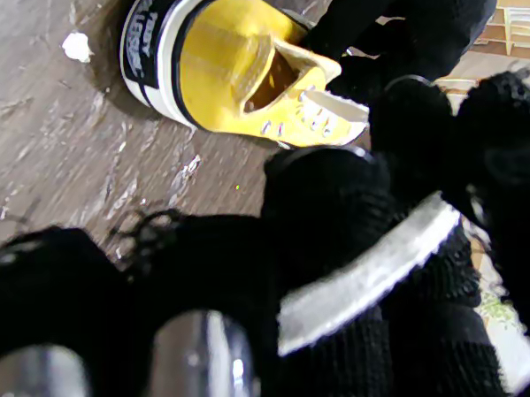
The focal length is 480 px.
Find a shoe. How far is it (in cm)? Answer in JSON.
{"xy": [218, 70], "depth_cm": 21.2}
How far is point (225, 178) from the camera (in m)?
0.343
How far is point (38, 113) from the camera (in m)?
0.193
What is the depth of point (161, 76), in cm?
21.3
